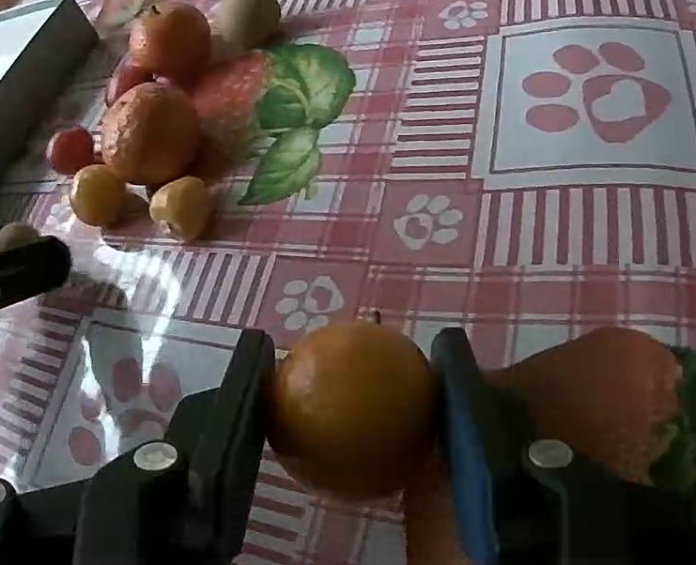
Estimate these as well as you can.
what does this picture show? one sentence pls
A gripper is holding a round orange fruit above a patterned tablecloth, with more fruit grouped at the upper left.
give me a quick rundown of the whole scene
A table is covered with a red and white cloth printed with checks, stripes, paw prints and strawberries. A dark two-fingered gripper has a round orange fruit between its fingers. A small group of orange, red and yellowish fruits sits toward the upper left, near the edge of a box or tray.
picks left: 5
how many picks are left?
5 picks
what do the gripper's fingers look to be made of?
Black plastic or rubber, by the look
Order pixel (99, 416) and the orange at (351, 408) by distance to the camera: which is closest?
Looks like the orange at (351, 408).
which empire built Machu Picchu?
The Inca Empire built Machu Picchu.
